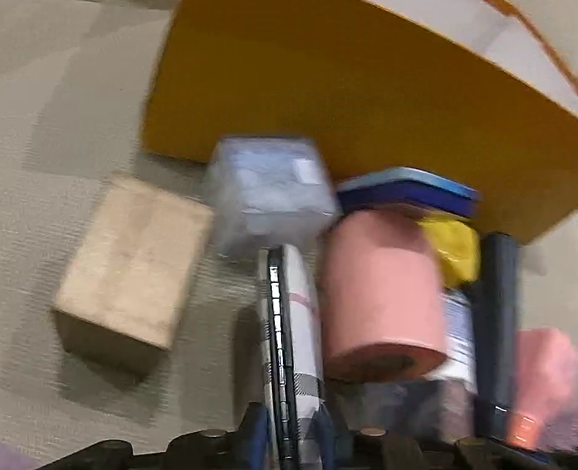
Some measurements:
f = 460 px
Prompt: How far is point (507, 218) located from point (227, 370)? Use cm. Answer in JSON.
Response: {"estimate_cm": 20.8}

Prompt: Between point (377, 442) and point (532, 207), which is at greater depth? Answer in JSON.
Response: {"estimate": "point (532, 207)"}

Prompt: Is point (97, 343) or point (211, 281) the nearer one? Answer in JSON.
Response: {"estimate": "point (97, 343)"}

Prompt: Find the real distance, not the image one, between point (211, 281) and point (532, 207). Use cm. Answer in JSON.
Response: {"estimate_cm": 21.1}

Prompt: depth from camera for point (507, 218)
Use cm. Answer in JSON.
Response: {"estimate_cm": 28.4}

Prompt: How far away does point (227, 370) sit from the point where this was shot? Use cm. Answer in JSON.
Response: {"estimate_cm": 19.5}

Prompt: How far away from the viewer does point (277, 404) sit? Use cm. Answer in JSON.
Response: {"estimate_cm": 13.1}

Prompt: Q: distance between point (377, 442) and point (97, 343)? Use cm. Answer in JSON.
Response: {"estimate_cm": 10.7}

